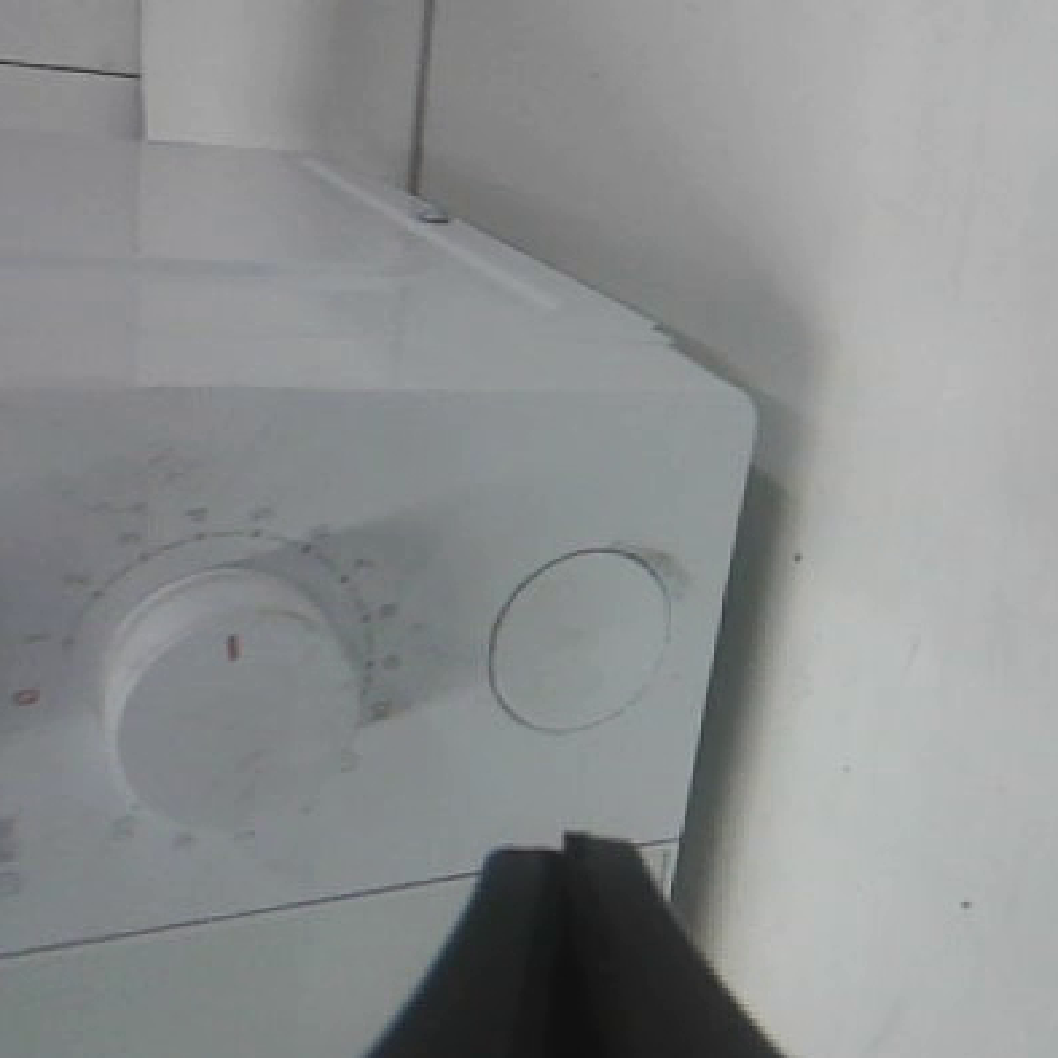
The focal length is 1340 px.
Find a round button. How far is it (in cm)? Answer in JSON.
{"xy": [584, 632], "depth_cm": 23.8}
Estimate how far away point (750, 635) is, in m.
0.272
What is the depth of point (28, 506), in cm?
19.1
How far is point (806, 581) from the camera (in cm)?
25.5
